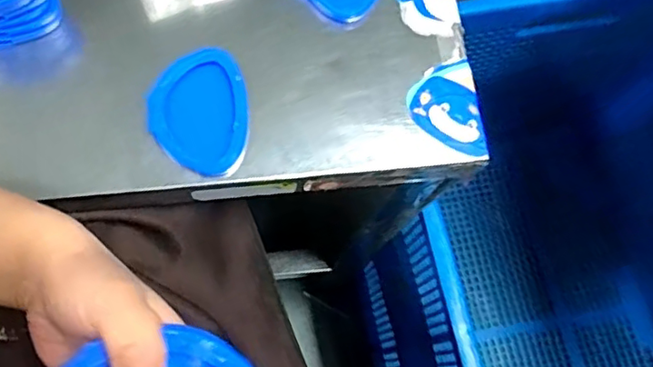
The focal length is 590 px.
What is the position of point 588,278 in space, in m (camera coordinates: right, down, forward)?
(0.496, 0.188, 1.230)

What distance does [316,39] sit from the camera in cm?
47.3

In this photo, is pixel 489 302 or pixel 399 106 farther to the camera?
pixel 489 302

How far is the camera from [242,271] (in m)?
0.527

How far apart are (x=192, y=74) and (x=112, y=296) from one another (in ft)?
0.795

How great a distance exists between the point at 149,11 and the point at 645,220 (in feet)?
3.227

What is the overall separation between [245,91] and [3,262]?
0.736ft

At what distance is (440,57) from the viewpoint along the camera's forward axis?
1.559 feet

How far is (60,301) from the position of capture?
0.777ft

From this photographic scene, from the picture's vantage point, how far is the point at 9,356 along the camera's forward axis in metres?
0.324

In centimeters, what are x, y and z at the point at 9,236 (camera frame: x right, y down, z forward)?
(-15.8, 2.6, 27.1)

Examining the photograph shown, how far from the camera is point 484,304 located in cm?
113.0

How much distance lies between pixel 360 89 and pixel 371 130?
34mm

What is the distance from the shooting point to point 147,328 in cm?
22.0

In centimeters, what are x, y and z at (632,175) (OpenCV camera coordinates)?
(52.8, -1.0, 114.4)

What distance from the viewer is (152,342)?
0.717 feet

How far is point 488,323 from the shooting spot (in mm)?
1117

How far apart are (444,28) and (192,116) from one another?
20.7cm

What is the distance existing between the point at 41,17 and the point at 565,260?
111.6cm
